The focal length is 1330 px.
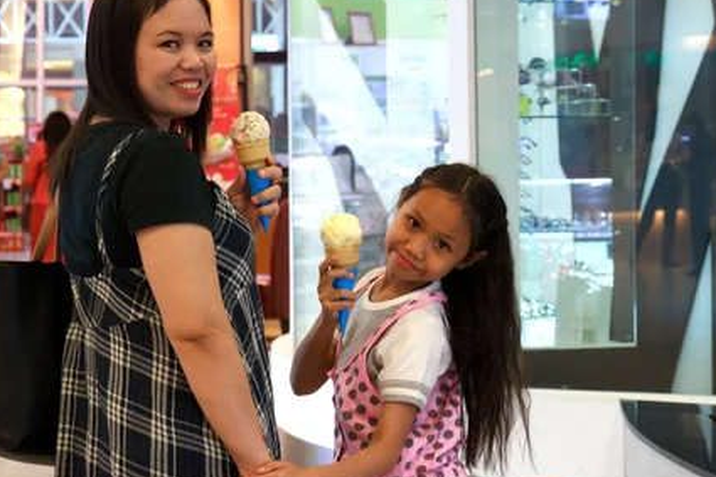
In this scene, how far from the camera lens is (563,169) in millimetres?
5126

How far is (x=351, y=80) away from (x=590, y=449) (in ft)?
6.72

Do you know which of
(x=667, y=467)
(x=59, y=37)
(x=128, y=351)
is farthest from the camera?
(x=59, y=37)

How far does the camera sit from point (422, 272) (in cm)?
214

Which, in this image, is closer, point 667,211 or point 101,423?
point 101,423

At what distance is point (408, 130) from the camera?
5783 mm

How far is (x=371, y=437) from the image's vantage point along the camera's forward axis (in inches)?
84.9

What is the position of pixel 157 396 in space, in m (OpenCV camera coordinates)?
(-0.28, 0.22, 1.83)

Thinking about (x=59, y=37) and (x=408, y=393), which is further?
(x=59, y=37)

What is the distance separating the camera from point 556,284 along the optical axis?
5216 millimetres

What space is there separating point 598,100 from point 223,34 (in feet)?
24.3

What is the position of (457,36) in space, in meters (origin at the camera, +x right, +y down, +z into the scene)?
(0.37, -0.75, 4.97)

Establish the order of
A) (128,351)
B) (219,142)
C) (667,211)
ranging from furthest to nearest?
(219,142), (667,211), (128,351)

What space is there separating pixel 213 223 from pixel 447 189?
1.55ft

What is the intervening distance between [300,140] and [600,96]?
1489mm

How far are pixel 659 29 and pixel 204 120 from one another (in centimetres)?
325

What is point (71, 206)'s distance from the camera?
6.20 feet

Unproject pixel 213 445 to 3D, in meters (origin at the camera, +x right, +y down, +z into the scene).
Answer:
(-0.20, 0.29, 1.84)

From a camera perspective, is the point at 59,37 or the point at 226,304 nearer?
the point at 226,304

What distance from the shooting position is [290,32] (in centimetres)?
612

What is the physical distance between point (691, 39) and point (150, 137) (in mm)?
3634

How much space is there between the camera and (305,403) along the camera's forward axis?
18.8ft

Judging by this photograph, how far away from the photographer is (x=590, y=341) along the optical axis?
5.18 meters
